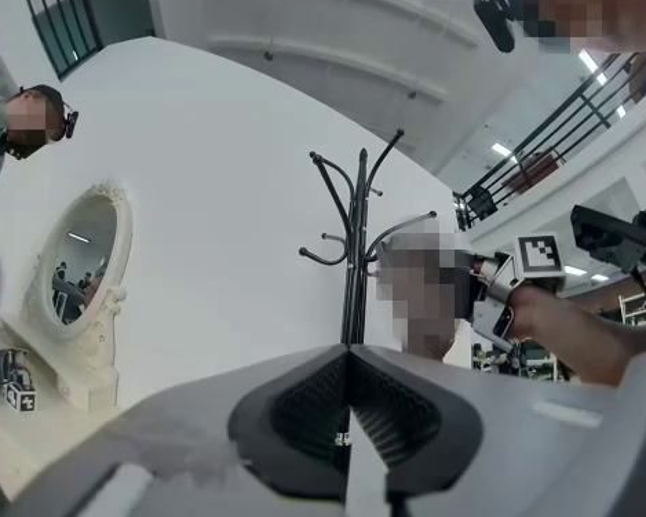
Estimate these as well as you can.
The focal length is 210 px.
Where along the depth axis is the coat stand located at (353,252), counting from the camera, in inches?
19.0 inches or so.
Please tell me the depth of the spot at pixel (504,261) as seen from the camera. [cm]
I'd estimate 21.8 centimeters.
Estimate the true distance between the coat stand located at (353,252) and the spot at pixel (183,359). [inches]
About 23.8 inches apart.
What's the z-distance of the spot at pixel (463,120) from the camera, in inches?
124.0 inches or so.
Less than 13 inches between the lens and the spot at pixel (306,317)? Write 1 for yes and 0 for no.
0
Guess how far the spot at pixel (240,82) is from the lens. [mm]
Depth: 1081 millimeters.
